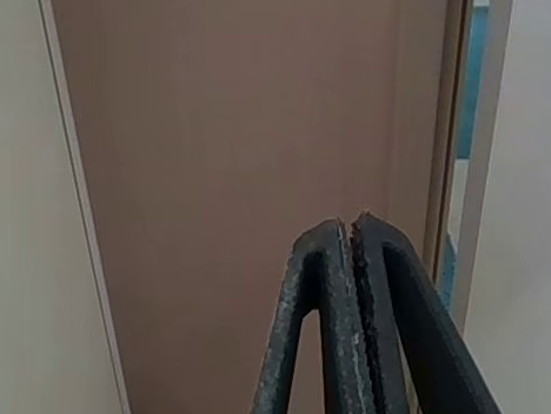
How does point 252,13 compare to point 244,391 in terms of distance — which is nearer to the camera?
point 252,13

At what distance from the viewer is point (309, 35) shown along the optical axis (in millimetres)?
619

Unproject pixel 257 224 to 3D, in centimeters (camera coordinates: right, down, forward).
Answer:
(-1.6, 1.7, 70.3)

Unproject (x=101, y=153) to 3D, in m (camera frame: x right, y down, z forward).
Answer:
(-0.150, -0.045, 0.665)

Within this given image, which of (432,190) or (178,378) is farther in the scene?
(178,378)

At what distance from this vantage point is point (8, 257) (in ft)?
1.327

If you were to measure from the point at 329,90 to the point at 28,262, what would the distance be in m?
0.306

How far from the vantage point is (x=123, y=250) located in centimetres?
71.5

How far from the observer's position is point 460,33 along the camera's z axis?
563 millimetres

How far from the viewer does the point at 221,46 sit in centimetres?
62.0

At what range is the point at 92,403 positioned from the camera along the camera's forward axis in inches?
21.98

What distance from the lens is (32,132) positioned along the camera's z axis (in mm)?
456

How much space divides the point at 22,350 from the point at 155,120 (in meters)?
0.282

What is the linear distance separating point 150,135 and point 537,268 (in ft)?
1.112

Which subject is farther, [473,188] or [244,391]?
[244,391]

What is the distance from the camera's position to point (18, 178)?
1.390 feet

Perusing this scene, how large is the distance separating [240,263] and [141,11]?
9.76 inches

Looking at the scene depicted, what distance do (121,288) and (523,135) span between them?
1.312 ft

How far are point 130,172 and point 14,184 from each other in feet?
0.843

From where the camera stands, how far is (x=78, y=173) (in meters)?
0.552

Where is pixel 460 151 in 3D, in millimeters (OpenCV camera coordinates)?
(142, -41, 583)
